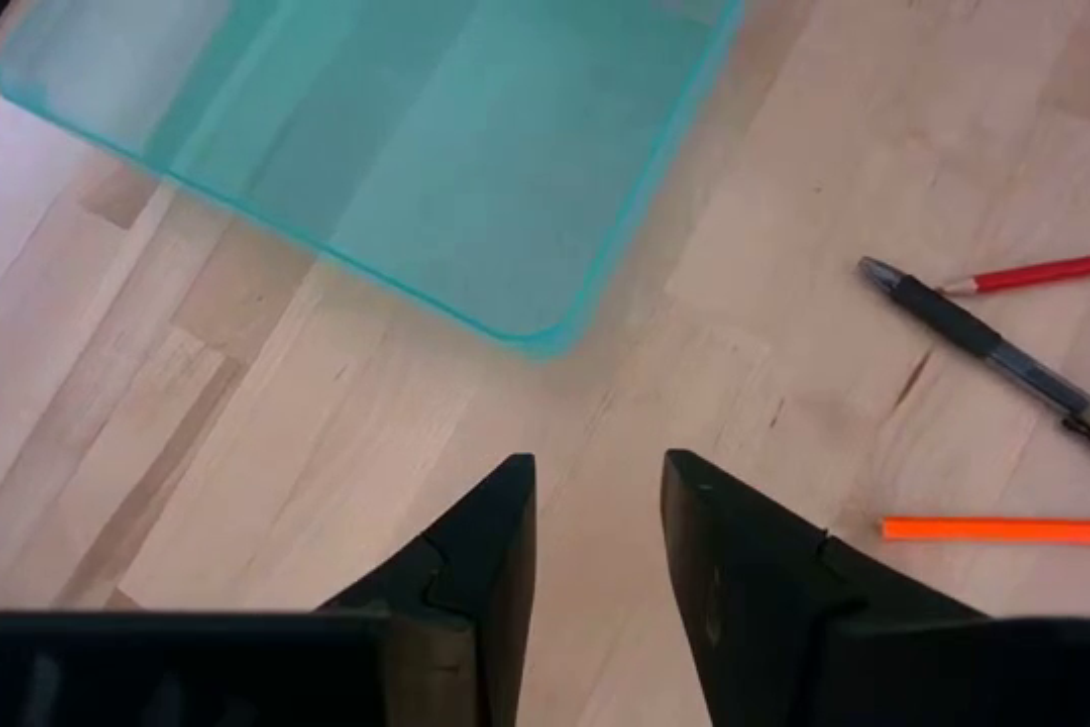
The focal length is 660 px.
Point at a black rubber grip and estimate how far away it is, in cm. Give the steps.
Position in the image: (951, 322)
Edges: (898, 285), (991, 349)
Size in the image = √((991 − 898)² + (349 − 285)²) = 113 px
Actual size ≈ 3.9 cm
Distance = focal length × actual size / size in the image = 660 × 3.9 / 113 = 22.8 cm
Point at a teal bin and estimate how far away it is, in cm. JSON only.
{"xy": [441, 134], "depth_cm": 29.3}
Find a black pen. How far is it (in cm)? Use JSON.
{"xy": [1040, 384], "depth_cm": 23.0}
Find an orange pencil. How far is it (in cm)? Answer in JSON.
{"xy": [903, 528], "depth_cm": 22.7}
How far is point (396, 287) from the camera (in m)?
0.28
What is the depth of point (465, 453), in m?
0.26
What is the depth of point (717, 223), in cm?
26.7
